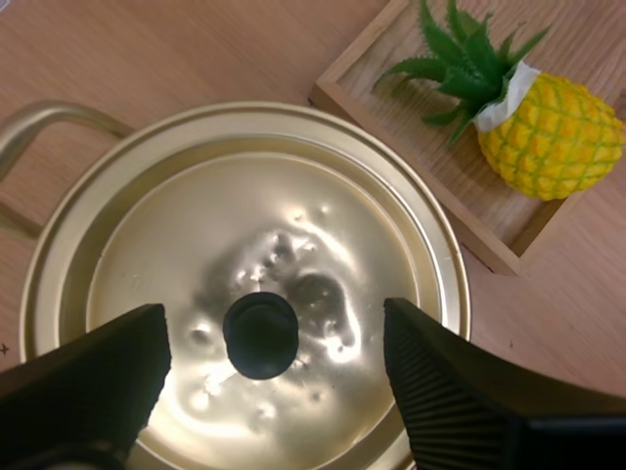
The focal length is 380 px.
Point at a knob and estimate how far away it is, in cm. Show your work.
Position in the image: (260, 335)
Edges: (223, 335), (297, 335)
Apparent size = 297 - 223 = 74 px
Actual size ~ 2.4 cm
Distance from the camera = focal length * actual size / apparent size = 380 * 2.4 / 74 = 12.3 cm
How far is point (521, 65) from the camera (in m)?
0.185
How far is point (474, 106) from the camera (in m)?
0.195
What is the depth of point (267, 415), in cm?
14.5
